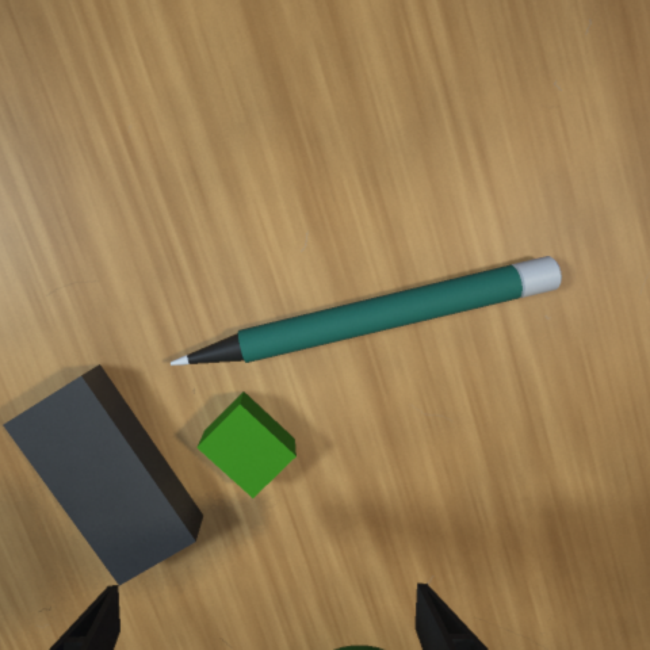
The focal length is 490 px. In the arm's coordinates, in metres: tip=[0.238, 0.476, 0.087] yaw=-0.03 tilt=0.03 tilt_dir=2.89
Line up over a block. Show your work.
Block: at (248, 444)
Where the gripper would land: (273, 485)
Error right in the image ≈ -0.009 m
Error up in the image ≈ 0.025 m
Image right, in the arm's axes = (cos(yaw), sin(yaw)) = (cos(-0.03), sin(-0.03)) = (1.000, -0.030)
Image up, in the arm's axes = (-sin(yaw), cos(yaw)) = (0.030, 1.000)
Move = error right × image right + error up × image up = -0.009 × (1.000, -0.030) + 0.025 × (0.030, 1.000) = (-0.008, 0.025) m
Goal = tip + move = (0.238, 0.476) + (-0.008, 0.025) = (0.230, 0.501) m
Length of the move = √((-0.008)² + 0.025²) = 0.026 m
Lined up before moving (within 0.02 m)? 0.026 ≥ 0.02, so no
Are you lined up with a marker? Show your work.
Marker: at (382, 313)
Where the gripper would land: (273, 485)
Error right in the image ≈ 0.041 m
Error up in the image ≈ 0.073 m
Image right, in the arm's axes = (cos(yaw), sin(yaw)) = (cos(-0.03), sin(-0.03)) = (1.000, -0.030)
Image up, in the arm's axes = (-sin(yaw), cos(yaw)) = (0.030, 1.000)
Move = error right × image right + error up × image up = 0.041 × (1.000, -0.030) + 0.073 × (0.030, 1.000) = (0.043, 0.072) m
Goal = tip + move = (0.238, 0.476) + (0.043, 0.072) = (0.281, 0.548) m
Length of the move = √(0.043² + 0.072²) = 0.084 m
Lined up (within 0.02 m)? 0.084 ≥ 0.02, so no
